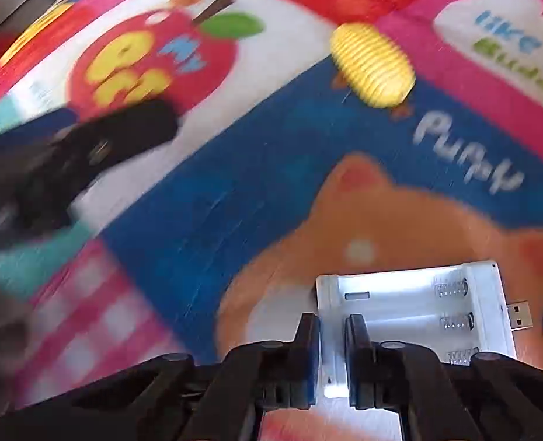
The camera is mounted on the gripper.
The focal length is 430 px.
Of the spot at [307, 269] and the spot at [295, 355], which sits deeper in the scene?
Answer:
Of the spot at [307, 269] and the spot at [295, 355], the more remote from the camera is the spot at [307, 269].
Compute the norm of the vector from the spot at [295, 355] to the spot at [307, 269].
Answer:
A string stretched from the spot at [295, 355] to the spot at [307, 269] would measure 0.099 m.
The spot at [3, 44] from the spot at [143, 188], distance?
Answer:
Measured point to point, the spot at [3, 44] and the spot at [143, 188] are 1.461 m apart.
